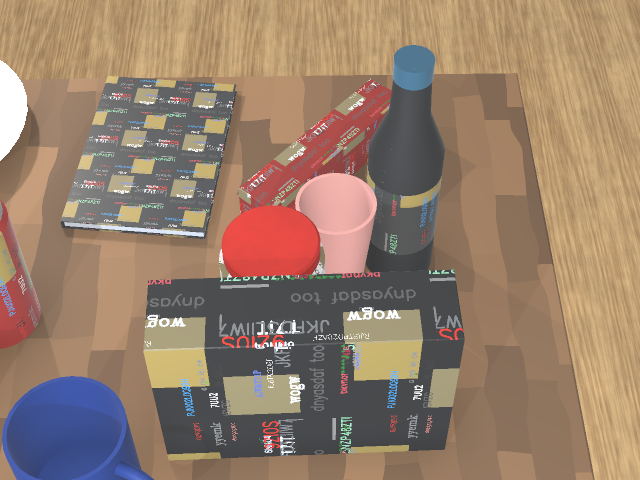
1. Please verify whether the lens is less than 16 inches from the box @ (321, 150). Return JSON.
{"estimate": false}
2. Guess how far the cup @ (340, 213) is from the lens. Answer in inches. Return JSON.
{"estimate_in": 36.0}
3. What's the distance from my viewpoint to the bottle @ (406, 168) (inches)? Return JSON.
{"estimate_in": 33.0}
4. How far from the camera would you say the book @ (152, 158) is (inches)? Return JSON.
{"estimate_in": 40.5}
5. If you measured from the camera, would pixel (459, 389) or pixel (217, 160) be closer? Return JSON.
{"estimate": "pixel (459, 389)"}
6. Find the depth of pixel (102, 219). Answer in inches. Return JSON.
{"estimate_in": 38.7}
